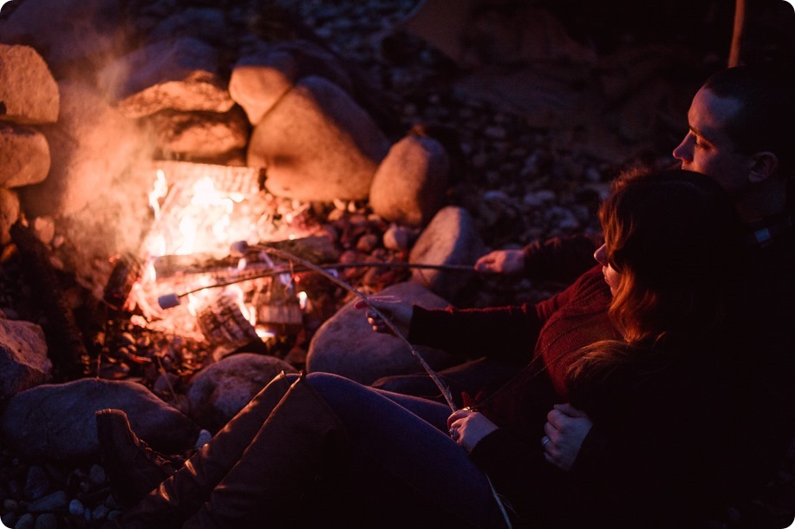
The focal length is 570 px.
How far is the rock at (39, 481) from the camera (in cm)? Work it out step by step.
Opposite edges: (35, 465), (35, 500)
Physical size ~ 16.7 cm
Apparent size = 500 - 465 = 35 px
Distance = focal length * physical size / apparent size = 570 * 16.7 / 35 = 272.0 cm
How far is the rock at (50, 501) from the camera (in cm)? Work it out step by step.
Opposite edges: (27, 509), (67, 499)
Physical size ~ 19.6 cm
Apparent size = sqrt((67 - 27)**2 + (509 - 499)**2) = 41 px
Distance = focal length * physical size / apparent size = 570 * 19.6 / 41 = 272.5 cm
